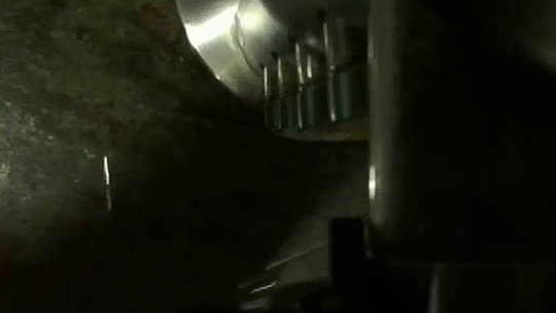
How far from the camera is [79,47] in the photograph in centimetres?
43.3

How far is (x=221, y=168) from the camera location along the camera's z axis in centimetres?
44.3

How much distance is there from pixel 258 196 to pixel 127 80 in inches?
3.98

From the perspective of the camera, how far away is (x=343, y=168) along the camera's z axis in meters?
0.451

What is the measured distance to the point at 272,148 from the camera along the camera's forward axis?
0.445m

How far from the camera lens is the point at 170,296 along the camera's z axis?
1.456 ft

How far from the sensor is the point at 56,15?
1.413 feet

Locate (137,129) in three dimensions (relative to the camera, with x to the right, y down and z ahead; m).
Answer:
(-0.081, -0.015, 0.438)

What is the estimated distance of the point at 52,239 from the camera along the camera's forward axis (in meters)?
0.436

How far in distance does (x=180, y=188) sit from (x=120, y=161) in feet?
0.125

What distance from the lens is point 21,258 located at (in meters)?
0.434

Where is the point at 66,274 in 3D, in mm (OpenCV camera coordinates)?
(-122, 69, 437)

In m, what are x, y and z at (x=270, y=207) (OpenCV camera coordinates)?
(-0.004, 0.031, 0.447)

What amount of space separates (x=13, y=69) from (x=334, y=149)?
18.8 cm

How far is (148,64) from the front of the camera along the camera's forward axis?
1.433ft

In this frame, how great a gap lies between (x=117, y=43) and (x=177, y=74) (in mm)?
37

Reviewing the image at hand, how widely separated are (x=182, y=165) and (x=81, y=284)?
91 mm
